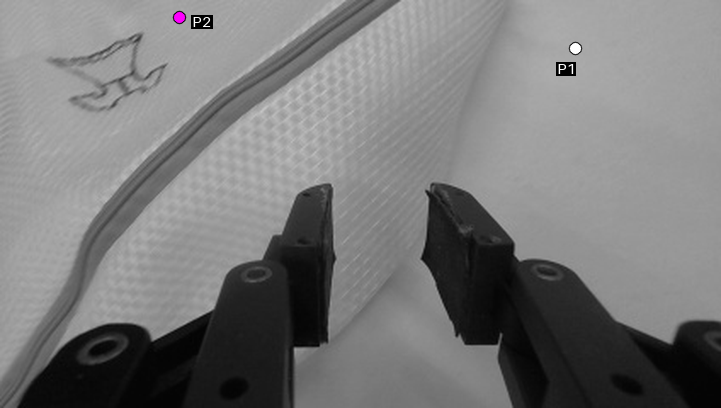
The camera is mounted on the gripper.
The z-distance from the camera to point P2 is 248 mm.
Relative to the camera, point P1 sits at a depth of 180 mm.
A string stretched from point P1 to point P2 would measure 243 mm.
